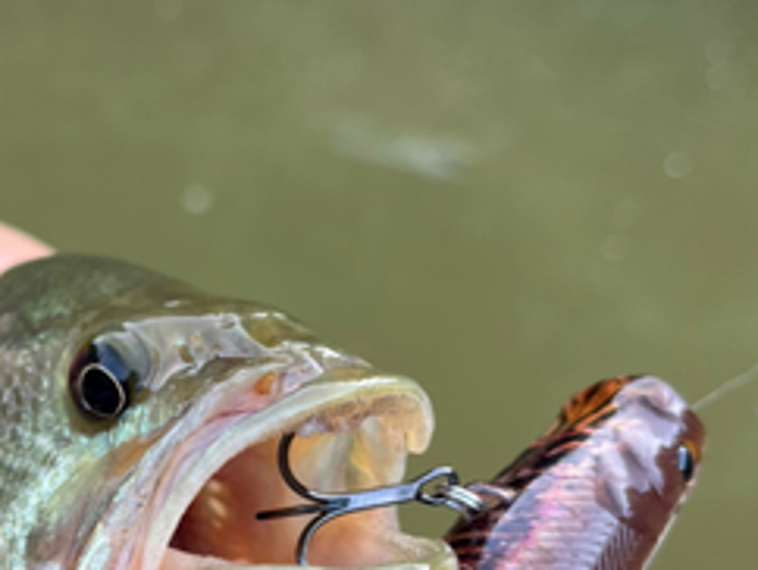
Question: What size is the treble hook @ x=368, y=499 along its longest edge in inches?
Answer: 1.0 inches.

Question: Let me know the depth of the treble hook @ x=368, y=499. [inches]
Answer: 5.8 inches.

